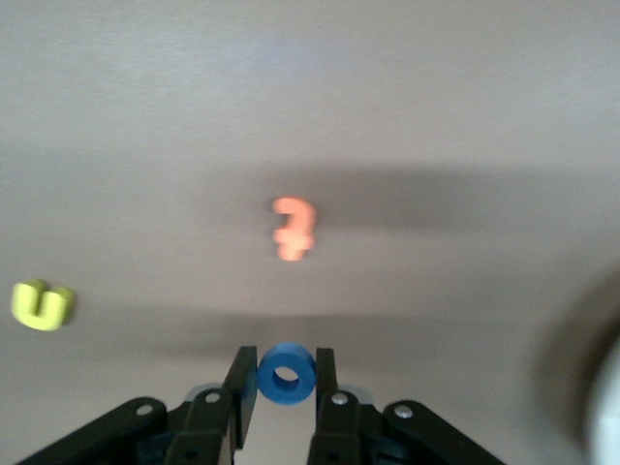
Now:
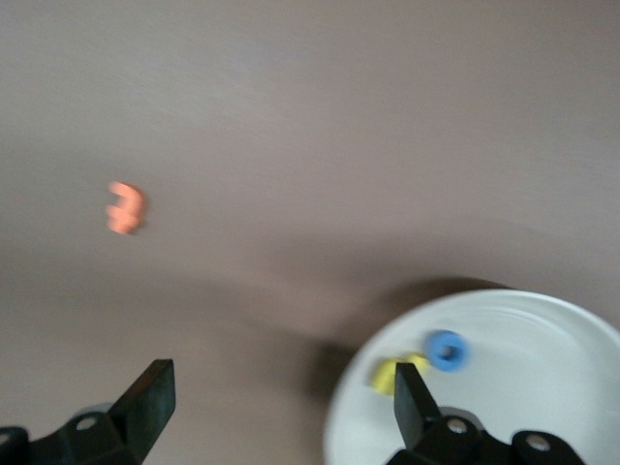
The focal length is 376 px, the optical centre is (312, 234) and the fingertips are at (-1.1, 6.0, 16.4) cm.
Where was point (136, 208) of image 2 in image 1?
[311, 225]
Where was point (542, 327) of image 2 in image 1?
out of view
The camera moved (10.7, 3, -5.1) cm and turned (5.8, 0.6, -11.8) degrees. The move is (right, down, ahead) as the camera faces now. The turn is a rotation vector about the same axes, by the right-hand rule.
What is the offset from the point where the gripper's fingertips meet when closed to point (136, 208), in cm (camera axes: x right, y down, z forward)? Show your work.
Match in image 1: (311, 225)
Lens distortion: small
Corrected for the turn = (311, 225) rotated by (-5.8, -0.6, 11.8) degrees = (305, 262)
Shift in x = 305 − 136 = 169 px
Pixels from centre = 305 − 312 = -7 px
Depth = (focal length × move right − pixels from centre × move ahead) ÷ shift = (376 × 10.7 − (-7) × (-5.1)) ÷ 169 = (4023.2 − 35.7) ÷ 169 = 3987.5 ÷ 169 = 23.6 cm
Right of the camera = (x − centre x) × depth ÷ focal length = (136 − 312) × 23.6 ÷ 376 = -11.0 cm
Down from the camera = (y − centre y) × depth ÷ focal length = (208 − 234) × 23.6 ÷ 376 = -1.6 cm
From the fingertips = (right, down, depth) − fingertips = (-11.0, -1.6, 23.6) − (-1.1, 6.0, 16.4) = (-9.9, -7.6, 7.2) cm
If I closed now, would that point be between the fingertips? no
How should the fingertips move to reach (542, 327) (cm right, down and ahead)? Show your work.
Match in image 1: out of view, so can't triangulate
Estimated depth ≈ 22.9 cm
Right of the camera ≈ 14.2 cm
Down from the camera ≈ 5.8 cm
From the fingertips = (right, down, depth) − fingertips = (14.2, 5.8, 22.9) − (-1.1, 6.0, 16.4) = (15.3, -0.2, 6.5) cm
If I closed now, would that point be between the fingertips? no
